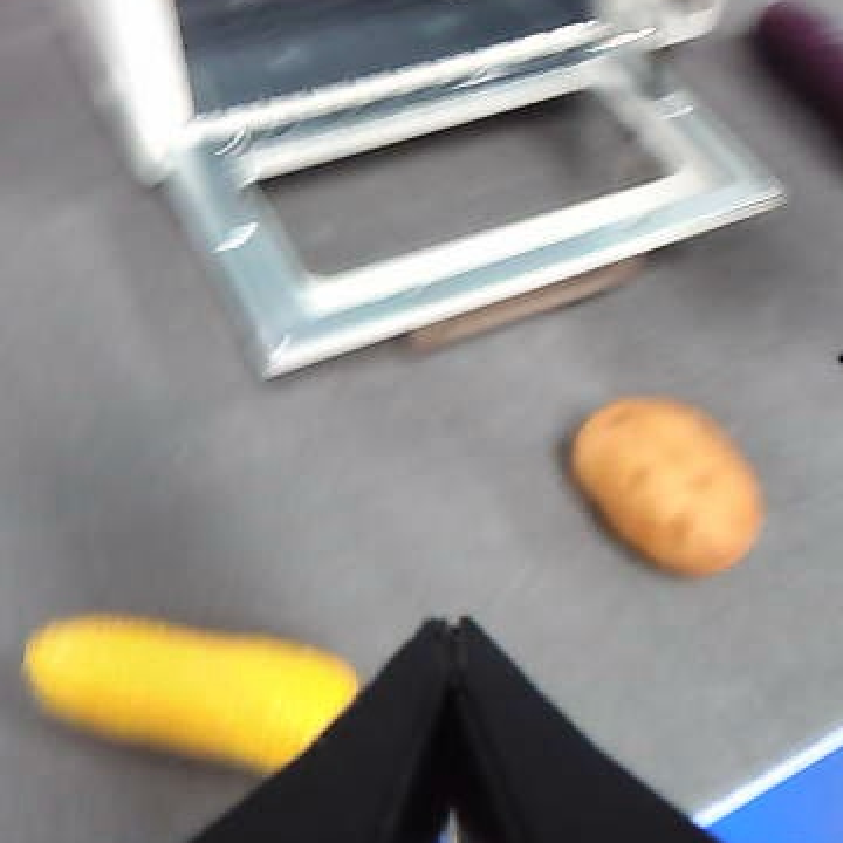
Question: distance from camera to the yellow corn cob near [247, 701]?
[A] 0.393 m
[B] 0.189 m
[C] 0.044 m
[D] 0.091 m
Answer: A

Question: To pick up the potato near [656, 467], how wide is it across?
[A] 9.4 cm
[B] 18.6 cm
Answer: A

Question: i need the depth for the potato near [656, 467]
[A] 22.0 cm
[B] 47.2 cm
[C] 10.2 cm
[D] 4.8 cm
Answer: B

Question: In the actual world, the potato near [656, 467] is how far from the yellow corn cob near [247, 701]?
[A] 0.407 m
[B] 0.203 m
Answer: B

